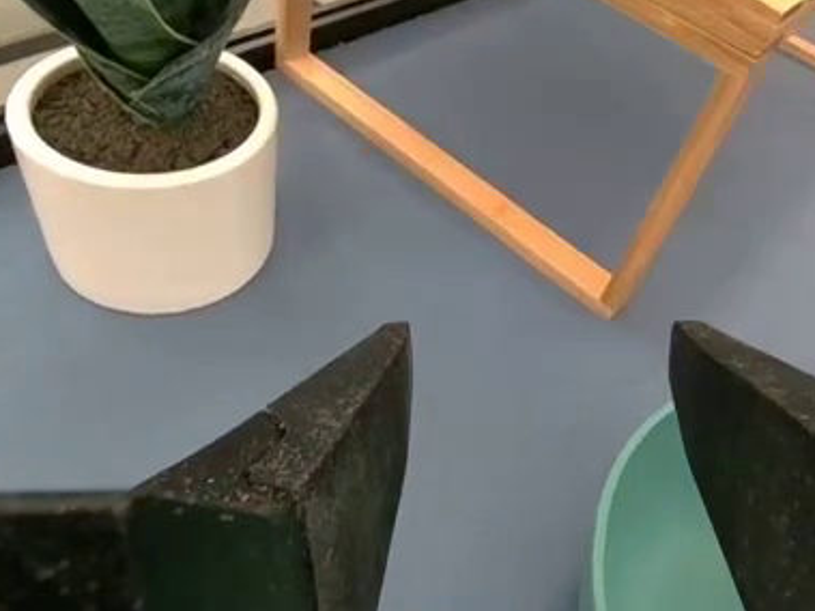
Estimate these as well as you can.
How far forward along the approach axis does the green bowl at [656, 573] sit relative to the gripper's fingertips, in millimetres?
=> roughly 99 millimetres
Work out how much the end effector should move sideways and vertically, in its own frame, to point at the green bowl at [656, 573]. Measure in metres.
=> 0.054 metres to the right / 0.147 metres down
